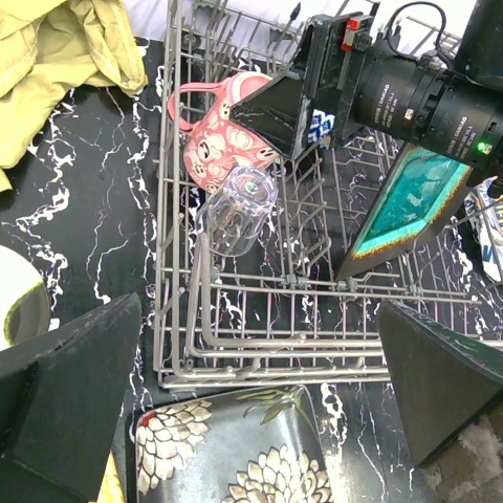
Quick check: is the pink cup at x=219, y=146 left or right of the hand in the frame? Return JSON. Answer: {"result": "left"}
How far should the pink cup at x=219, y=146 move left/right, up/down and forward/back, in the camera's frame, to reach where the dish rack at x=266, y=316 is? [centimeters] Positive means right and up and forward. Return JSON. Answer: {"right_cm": 4.7, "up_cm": -18.3, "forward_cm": 9.0}
